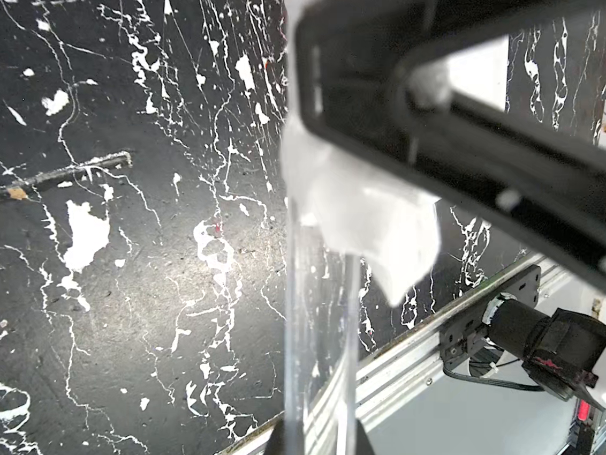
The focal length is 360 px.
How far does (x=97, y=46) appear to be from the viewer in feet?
0.688

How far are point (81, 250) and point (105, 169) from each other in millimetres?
51

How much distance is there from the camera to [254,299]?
0.301 m

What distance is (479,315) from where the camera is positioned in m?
0.454

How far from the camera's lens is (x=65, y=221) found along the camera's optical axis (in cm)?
22.4

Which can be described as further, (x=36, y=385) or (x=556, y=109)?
(x=556, y=109)

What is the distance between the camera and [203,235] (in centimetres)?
26.6

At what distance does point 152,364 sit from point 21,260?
0.109 metres

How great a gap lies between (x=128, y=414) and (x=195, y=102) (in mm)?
221

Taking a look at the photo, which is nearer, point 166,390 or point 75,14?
point 75,14

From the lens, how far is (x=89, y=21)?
205 millimetres

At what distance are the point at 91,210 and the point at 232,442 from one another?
0.229m

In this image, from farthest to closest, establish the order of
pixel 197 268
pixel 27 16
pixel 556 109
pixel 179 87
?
pixel 556 109
pixel 197 268
pixel 179 87
pixel 27 16

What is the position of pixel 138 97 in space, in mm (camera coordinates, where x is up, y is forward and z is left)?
(74, 225, 99)

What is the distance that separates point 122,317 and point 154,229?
6.2cm

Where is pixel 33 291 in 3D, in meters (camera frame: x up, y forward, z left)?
(-0.037, 0.226, 0.163)

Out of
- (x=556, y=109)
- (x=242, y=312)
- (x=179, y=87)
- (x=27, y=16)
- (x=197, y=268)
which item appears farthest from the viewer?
(x=556, y=109)

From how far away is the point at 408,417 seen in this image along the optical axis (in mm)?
454

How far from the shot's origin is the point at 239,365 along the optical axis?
12.22 inches

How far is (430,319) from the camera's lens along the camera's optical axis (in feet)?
1.400

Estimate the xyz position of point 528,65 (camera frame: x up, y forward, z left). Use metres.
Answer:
(0.167, 0.387, -0.248)

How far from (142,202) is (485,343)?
1.477 feet

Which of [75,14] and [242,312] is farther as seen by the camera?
[242,312]
